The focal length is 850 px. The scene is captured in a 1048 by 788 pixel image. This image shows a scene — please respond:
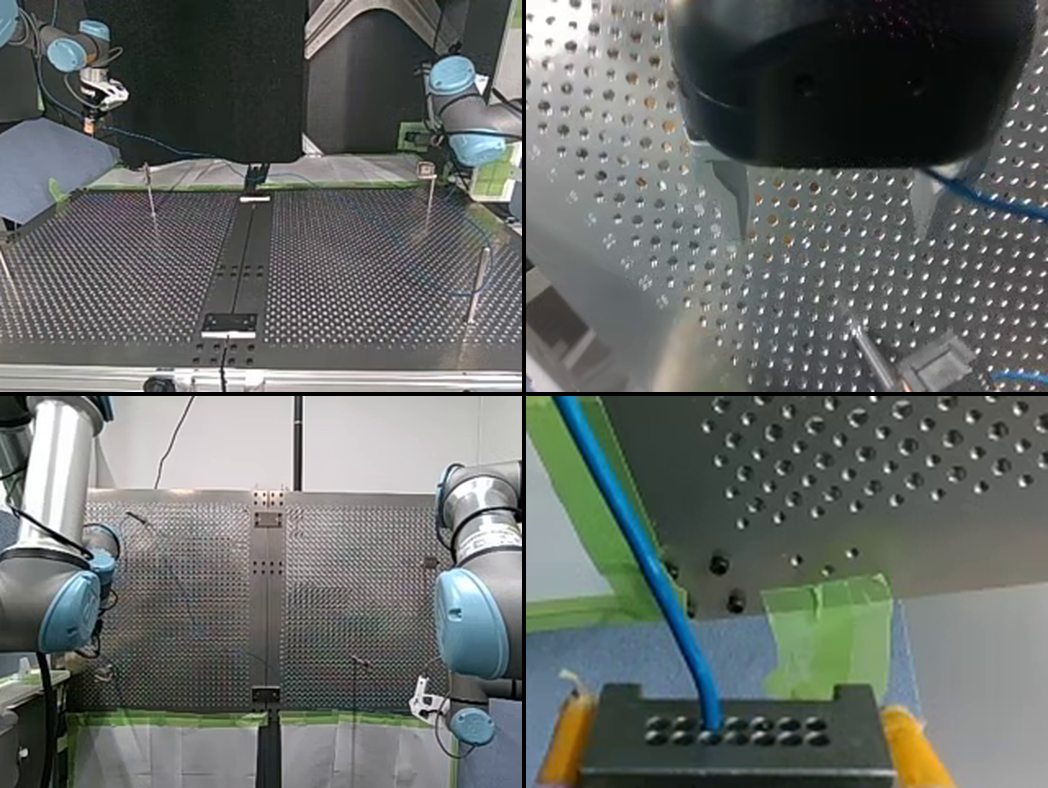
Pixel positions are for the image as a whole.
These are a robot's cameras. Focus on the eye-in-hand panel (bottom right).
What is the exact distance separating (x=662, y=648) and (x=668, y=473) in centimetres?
22.0

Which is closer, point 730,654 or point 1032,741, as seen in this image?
point 730,654

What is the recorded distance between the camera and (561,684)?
0.631m

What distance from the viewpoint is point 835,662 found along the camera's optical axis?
1.581ft

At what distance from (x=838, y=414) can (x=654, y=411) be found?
87 millimetres

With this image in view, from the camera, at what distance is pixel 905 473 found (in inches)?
16.48

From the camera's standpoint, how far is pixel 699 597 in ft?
1.598

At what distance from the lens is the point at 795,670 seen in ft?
1.614

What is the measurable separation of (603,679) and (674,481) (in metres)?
0.246

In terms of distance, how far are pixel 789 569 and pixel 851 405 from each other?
4.20 inches

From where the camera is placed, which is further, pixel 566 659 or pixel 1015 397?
pixel 566 659

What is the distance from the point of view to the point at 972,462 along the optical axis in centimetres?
41.0

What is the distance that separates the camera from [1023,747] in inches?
28.02

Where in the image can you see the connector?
[738, 755]

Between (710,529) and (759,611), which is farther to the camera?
(759,611)

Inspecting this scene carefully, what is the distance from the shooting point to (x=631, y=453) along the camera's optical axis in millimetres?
423

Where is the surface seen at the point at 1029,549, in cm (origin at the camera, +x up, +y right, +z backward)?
(2.1, 12.3, -44.5)

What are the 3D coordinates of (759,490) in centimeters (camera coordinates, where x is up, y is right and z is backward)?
(5.2, -1.4, -43.2)
